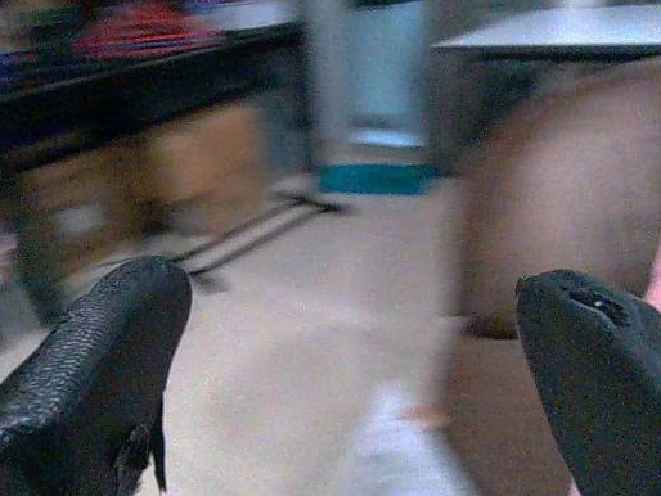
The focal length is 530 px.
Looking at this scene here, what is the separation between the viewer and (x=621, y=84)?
832 mm

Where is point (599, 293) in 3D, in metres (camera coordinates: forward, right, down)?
(0.083, 0.042, 0.007)

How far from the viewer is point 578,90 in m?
0.843

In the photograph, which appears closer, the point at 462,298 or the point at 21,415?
the point at 21,415

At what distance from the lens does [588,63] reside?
1049 mm

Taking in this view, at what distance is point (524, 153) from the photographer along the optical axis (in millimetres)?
782

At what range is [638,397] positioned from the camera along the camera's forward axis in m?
0.069

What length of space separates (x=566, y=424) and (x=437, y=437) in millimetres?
629

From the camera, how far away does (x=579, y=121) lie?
0.802 meters

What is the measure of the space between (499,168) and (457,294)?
197mm

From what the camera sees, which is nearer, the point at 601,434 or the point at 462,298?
the point at 601,434

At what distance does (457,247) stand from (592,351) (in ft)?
2.353

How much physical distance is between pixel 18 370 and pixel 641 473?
0.261ft

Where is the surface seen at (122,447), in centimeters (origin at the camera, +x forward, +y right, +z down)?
(7.1, -2.9, 2.8)

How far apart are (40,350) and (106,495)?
2.1 cm

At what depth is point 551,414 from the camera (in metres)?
0.092

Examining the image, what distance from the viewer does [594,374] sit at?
7.8 cm

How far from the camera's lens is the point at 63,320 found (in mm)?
70

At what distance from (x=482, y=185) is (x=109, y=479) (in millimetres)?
763

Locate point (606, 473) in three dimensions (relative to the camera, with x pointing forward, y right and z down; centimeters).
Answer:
(7.6, 3.9, 3.2)
